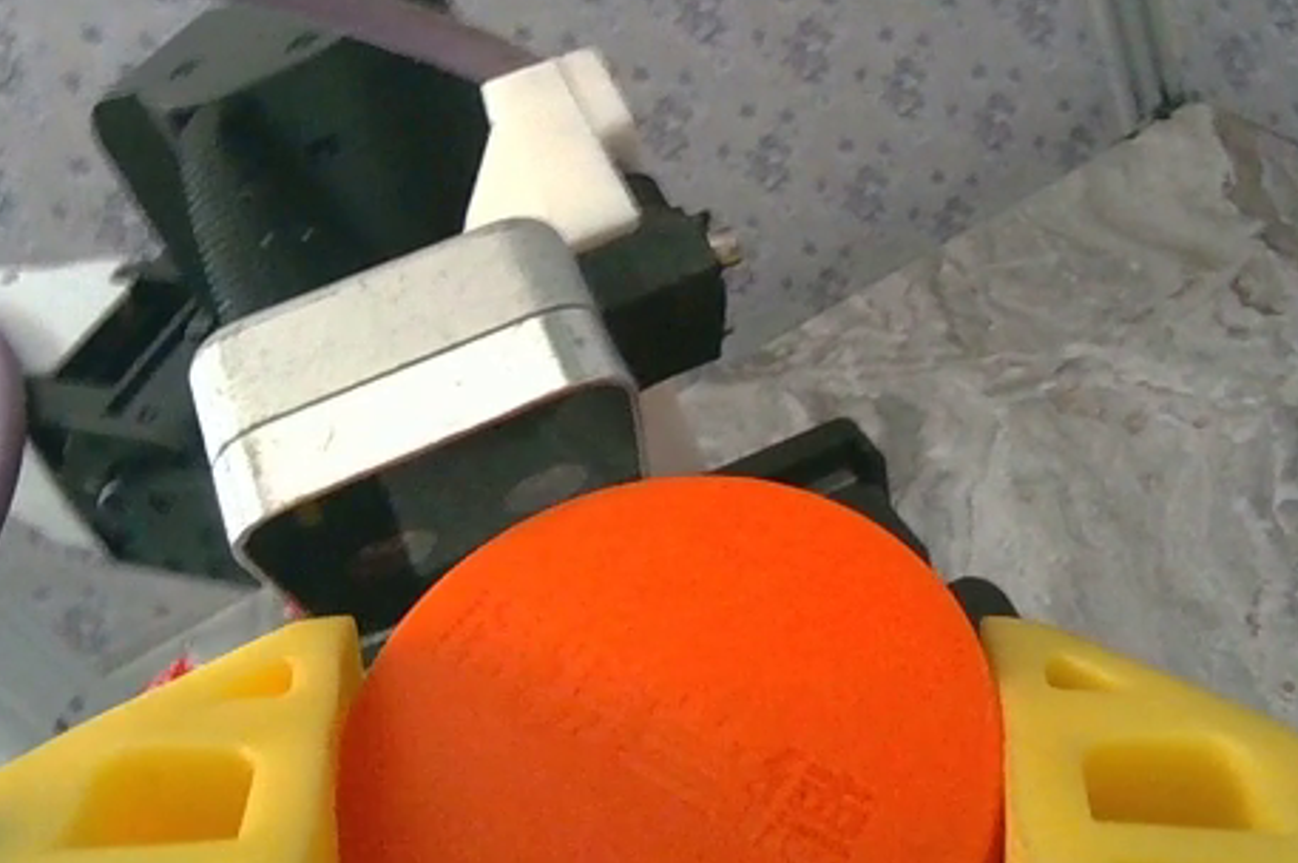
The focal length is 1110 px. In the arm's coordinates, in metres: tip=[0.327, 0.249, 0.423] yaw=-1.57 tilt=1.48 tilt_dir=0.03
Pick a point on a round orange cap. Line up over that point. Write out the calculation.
Round orange cap: pixel (671, 713)
Going straight down, the gripper lands at: (663, 693)
Offset right in the picture ≈ 0.006 m
Offset up in the picture ≈ -0.013 m
Picture right, in the arm's axes = (cos(yaw), sin(yaw)) = (cos(-1.57), sin(-1.57)) = (0.001, -1.000)
Picture up, in the arm's axes = (-sin(yaw), cos(yaw)) = (1.000, 0.001)
Move = offset right · picture right + offset up · picture up = 0.006 · (0.001, -1.000) + (-0.013) · (1.000, 0.001) = (-0.013, -0.006) m
New position = tip + move = (0.327, 0.249) + (-0.013, -0.006) = (0.314, 0.243) m
Length of the move = √((-0.013)² + (-0.006)²) = 0.014 m
Lined up already (within 0.02 m)? 0.014 < 0.02, so yes
